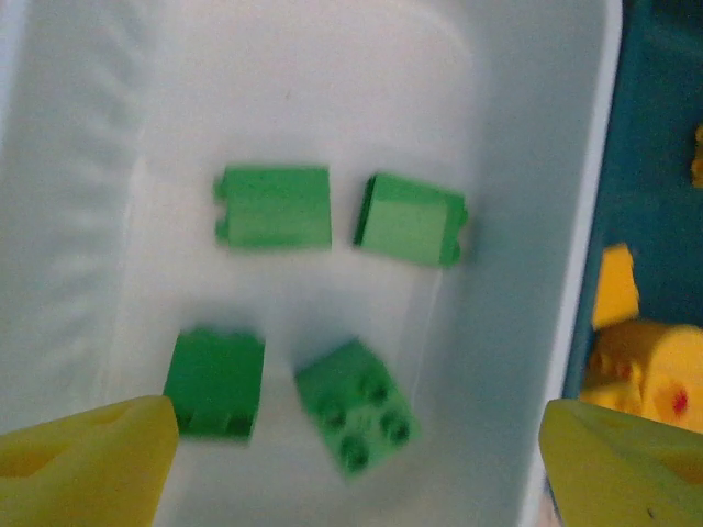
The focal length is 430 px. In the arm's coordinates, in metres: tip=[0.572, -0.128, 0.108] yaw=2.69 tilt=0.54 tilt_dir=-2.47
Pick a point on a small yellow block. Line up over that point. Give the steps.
Small yellow block: at (616, 306)
Going straight down, the gripper lands at: (305, 346)
Error right in the picture ≈ 0.137 m
Error up in the picture ≈ 0.015 m
Picture right, in the arm's axes = (cos(yaw), sin(yaw)) = (cos(2.69), sin(2.69)) = (-0.900, 0.436)
Picture up, in the arm's axes = (-sin(yaw), cos(yaw)) = (-0.436, -0.900)
Move = error right × picture right + error up × picture up = 0.137 × (-0.900, 0.436) + 0.015 × (-0.436, -0.900) = (-0.130, 0.046) m
New position = tip + move = (0.572, -0.128) + (-0.130, 0.046) = (0.442, -0.082) m
Distance to move = √((-0.130)² + 0.046²) = 0.138 m
Already lined up (within 0.02 m)? 0.138 ≥ 0.02, so no
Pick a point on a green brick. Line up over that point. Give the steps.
Green brick: at (355, 405)
Going straight down, the gripper lands at: (305, 346)
Error right in the picture ≈ 0.011 m
Error up in the picture ≈ -0.013 m
Picture right, in the arm's axes = (cos(yaw), sin(yaw)) = (cos(2.69), sin(2.69)) = (-0.900, 0.436)
Picture up, in the arm's axes = (-sin(yaw), cos(yaw)) = (-0.436, -0.900)
Move = error right × picture right + error up × picture up = 0.011 × (-0.900, 0.436) + (-0.013) × (-0.436, -0.900) = (-0.004, 0.016) m
New position = tip + move = (0.572, -0.128) + (-0.004, 0.016) = (0.568, -0.112) m
Distance to move = √((-0.004)² + 0.016²) = 0.016 m
Already lined up (within 0.02 m)? 0.016 < 0.02, so yes
